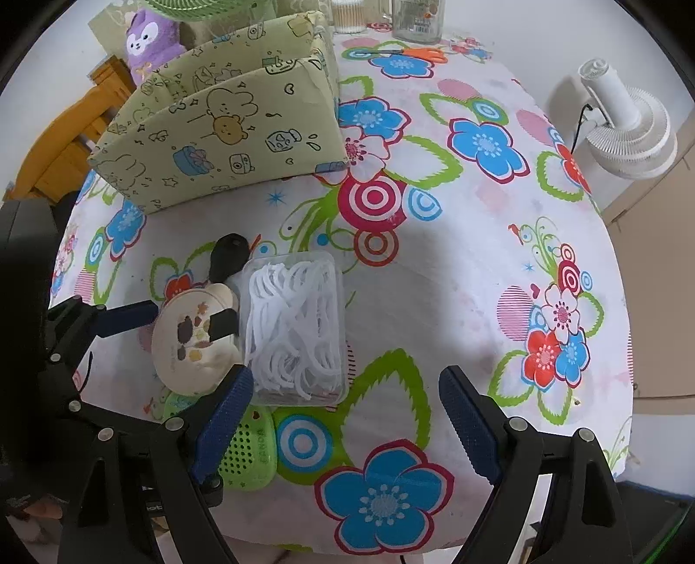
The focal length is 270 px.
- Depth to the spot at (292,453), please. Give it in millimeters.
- 144 mm
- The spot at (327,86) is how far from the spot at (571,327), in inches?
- 9.0 in
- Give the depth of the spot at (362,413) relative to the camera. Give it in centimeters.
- 14.8 cm
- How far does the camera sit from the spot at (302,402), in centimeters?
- 14.3 cm
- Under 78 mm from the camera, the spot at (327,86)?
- nope
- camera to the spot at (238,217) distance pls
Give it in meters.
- 0.191 m
